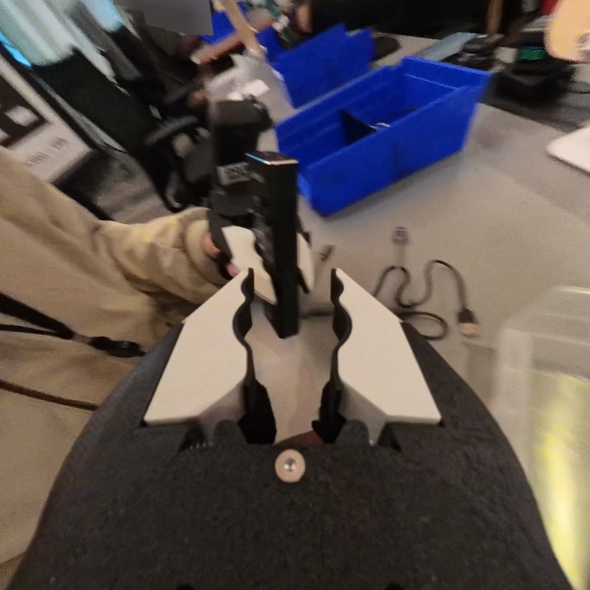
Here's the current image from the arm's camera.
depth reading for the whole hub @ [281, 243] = 194 millimetres
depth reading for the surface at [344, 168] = 379 millimetres
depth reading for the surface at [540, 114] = 412 millimetres
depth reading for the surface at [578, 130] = 368 millimetres
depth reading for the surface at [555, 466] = 190 millimetres
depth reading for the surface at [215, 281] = 360 millimetres
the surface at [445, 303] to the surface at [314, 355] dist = 166 millimetres
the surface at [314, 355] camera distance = 306 millimetres
